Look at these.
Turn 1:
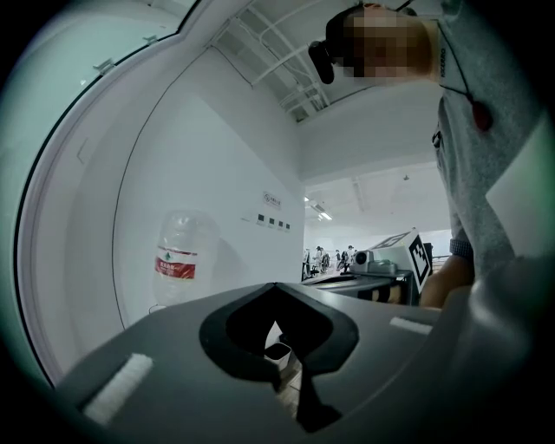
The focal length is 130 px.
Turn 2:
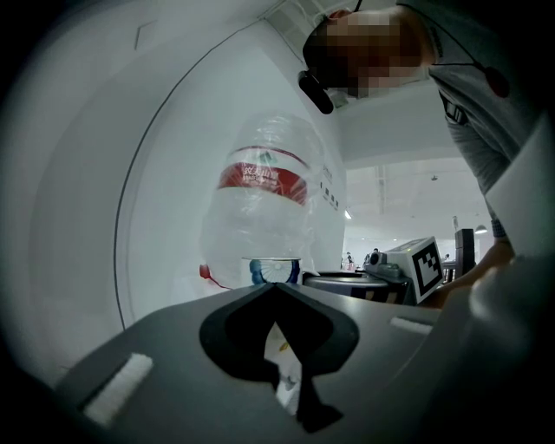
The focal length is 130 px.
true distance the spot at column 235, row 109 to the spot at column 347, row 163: 162.2 cm
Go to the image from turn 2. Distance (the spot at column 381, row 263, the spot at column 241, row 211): 23.8 cm
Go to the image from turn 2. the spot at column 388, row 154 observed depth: 118.2 cm
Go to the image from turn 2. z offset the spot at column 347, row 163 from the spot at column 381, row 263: 137.5 cm
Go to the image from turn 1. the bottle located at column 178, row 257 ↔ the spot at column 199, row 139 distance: 74.6 cm
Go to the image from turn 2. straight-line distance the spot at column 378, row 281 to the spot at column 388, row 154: 184.1 cm
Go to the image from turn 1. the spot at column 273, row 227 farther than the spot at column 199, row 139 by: 49.7 cm
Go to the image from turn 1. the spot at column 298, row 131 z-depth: 193.4 cm
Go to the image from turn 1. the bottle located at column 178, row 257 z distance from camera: 40.0 cm
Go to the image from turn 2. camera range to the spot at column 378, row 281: 12.7 cm
